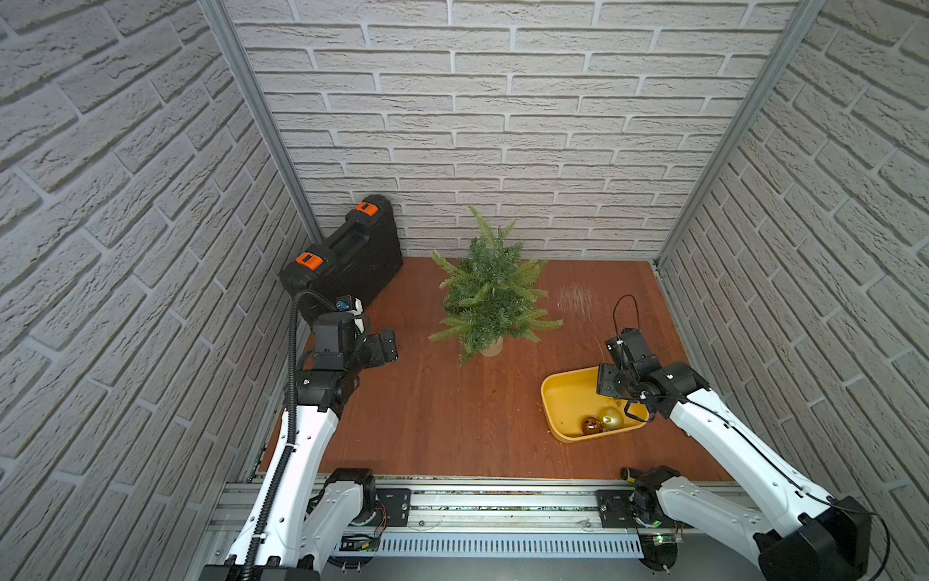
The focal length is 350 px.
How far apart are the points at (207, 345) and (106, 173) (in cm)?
34.6
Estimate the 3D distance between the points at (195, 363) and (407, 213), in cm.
67.9
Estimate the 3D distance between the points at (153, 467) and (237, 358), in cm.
25.9
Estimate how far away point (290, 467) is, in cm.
43.8
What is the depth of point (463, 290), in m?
0.749
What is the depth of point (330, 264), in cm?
85.9
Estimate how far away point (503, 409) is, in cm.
89.9
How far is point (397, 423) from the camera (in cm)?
87.6
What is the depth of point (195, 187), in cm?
67.6
